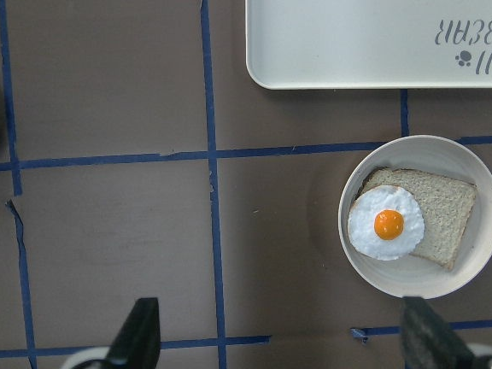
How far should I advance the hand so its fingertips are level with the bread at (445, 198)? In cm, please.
31.8 centimeters
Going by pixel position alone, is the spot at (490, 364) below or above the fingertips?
Below
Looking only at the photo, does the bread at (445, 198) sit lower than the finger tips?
No
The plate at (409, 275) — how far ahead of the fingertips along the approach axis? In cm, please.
32.3 centimeters
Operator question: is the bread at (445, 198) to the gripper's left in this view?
No
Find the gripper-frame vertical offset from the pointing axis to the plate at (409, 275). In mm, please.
Down 115 millimeters
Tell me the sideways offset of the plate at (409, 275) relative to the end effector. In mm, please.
Right 192 millimeters
